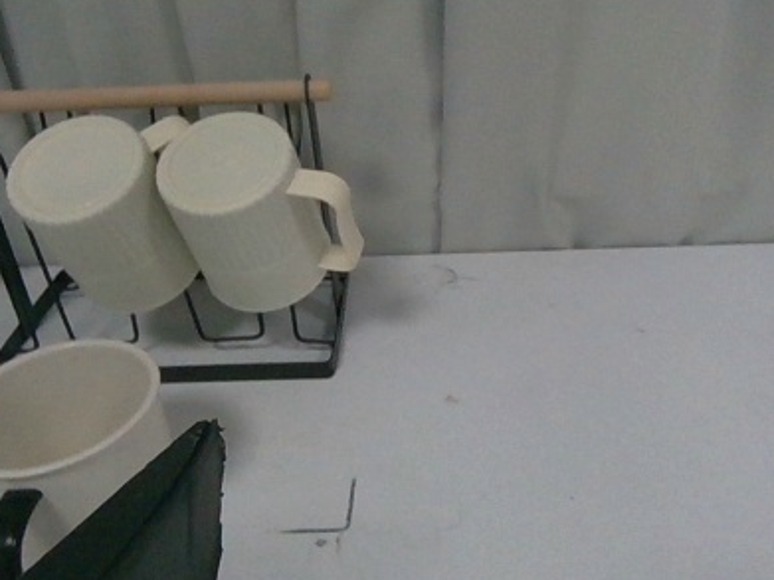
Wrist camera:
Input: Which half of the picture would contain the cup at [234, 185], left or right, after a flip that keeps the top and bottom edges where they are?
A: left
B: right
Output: B
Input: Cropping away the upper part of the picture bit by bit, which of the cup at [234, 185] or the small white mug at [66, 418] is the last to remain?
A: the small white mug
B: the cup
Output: A
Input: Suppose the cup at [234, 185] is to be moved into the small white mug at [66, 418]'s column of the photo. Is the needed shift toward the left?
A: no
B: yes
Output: B
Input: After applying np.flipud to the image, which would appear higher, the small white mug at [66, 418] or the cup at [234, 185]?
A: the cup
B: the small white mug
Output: B
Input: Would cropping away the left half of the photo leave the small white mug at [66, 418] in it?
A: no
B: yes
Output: A
